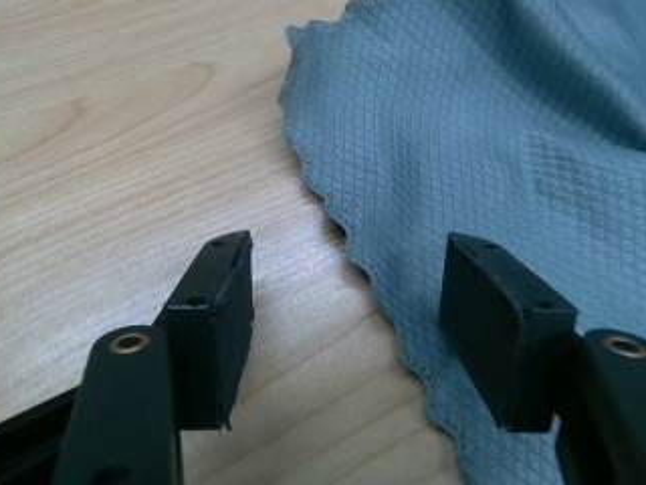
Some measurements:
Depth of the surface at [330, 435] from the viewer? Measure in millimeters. 98
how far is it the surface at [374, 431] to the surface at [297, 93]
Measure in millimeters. 90
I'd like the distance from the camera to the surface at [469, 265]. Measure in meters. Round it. 0.08
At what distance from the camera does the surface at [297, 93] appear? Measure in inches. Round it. 5
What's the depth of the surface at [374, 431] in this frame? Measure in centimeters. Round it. 10
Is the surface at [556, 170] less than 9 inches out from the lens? Yep
